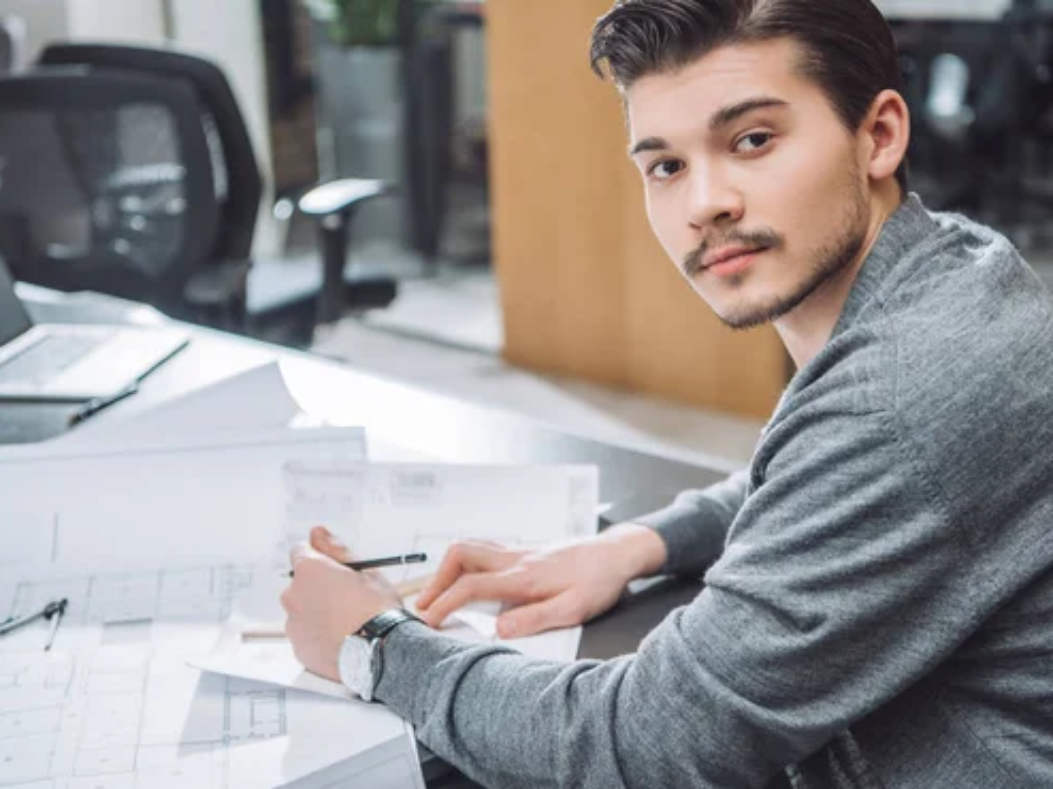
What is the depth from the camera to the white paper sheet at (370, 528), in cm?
122.8
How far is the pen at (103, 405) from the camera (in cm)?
160.4
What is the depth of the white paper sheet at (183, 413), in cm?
137.9
